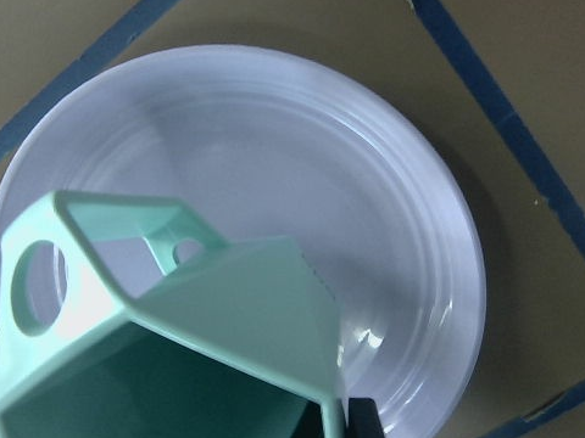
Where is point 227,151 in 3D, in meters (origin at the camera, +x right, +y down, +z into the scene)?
(-0.026, -0.027, 0.229)

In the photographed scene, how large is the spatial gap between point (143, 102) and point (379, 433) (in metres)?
0.149

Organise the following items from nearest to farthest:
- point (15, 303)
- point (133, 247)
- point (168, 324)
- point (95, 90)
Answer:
point (168, 324), point (15, 303), point (95, 90), point (133, 247)

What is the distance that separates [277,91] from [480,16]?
80mm

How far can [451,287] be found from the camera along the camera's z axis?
221mm

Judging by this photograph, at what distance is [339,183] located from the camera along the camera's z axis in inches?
8.92

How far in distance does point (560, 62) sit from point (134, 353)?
18.4cm

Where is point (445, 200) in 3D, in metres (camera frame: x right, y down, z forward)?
(0.056, -0.007, 0.208)

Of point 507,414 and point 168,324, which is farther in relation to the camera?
point 507,414

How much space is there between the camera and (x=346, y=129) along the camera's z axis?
0.214 meters

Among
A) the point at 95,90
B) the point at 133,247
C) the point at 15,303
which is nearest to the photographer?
the point at 15,303

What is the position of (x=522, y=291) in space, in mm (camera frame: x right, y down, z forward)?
(96, 30, 237)

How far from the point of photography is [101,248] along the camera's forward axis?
240mm

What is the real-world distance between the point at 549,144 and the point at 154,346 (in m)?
0.166

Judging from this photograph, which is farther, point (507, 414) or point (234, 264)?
point (507, 414)

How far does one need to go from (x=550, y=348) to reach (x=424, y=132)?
110mm

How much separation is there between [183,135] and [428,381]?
0.466 ft

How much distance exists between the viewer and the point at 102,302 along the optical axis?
132 millimetres

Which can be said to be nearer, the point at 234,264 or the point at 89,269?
the point at 89,269

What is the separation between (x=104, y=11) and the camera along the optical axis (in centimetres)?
22.3

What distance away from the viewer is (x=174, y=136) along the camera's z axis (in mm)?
227

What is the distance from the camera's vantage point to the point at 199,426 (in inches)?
7.57

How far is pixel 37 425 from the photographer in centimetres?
14.4
